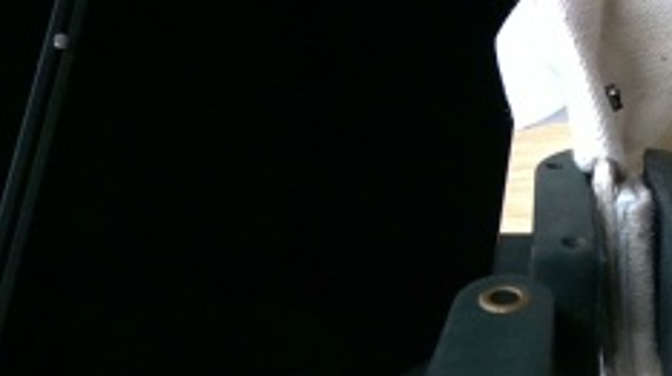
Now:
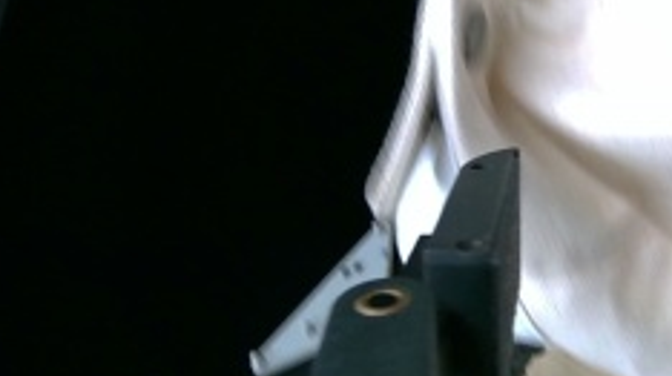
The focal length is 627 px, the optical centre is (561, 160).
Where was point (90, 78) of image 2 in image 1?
[114, 262]
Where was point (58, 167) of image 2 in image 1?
[86, 356]
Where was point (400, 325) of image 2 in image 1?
on the gripper
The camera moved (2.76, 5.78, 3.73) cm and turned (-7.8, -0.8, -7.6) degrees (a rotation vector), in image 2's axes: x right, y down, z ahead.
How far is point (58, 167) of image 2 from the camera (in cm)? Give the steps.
Match in image 1: (86, 356)
Lens distortion: small
With the camera's turn undone = (86, 356) rotated by (7.8, 0.8, 7.6) degrees = (96, 204)
Shift in x = 96 − 58 = 38 px
Pixels from centre = 96 − 561 = -465 px
Depth = (focal length × move right − pixels from centre × move ahead) ÷ shift = (627 × 2.76 − (-465) × 3.73) ÷ 38 = (1730.52 − (-1734.45)) ÷ 38 = 3464.97 ÷ 38 = 91.2 cm
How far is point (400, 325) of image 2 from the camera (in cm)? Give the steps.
Match in image 1: it moves with the camera, so can't triangulate
Estimated depth ≈ 6.6 cm
